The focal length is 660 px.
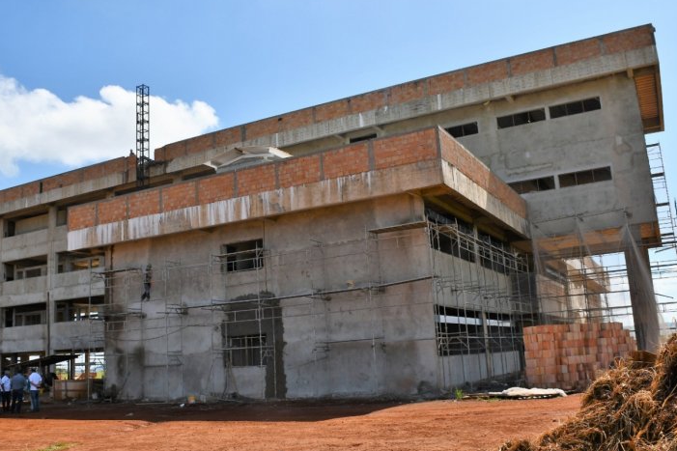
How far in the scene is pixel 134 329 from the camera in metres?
23.2

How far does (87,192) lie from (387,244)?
23290 millimetres

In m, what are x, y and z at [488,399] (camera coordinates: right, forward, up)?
(3.73, 16.70, -4.34)

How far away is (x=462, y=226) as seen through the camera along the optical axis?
2317 cm

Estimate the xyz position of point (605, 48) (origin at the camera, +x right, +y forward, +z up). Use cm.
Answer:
(1029, 2578, 683)

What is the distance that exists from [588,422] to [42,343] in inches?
1365

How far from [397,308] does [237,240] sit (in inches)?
239

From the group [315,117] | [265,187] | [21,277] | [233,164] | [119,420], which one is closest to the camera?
[119,420]

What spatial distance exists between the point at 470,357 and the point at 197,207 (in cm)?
1038

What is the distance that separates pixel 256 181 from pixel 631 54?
49.9 feet

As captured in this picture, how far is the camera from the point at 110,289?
79.5 feet

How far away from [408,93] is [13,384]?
63.9 ft

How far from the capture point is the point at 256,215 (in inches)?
810

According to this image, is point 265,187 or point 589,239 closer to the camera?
point 265,187

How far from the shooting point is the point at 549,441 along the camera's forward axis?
5.66m

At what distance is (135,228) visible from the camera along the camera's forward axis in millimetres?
23005

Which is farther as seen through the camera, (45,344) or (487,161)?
(45,344)

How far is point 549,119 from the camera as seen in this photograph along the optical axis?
27.1m

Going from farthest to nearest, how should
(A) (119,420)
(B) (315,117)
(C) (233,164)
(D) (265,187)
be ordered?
(B) (315,117)
(C) (233,164)
(D) (265,187)
(A) (119,420)

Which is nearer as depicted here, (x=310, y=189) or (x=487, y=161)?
(x=310, y=189)

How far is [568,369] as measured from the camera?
18.6 metres

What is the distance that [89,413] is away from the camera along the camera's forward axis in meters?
19.6

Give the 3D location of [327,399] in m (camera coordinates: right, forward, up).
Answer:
(-0.31, 18.99, -4.99)
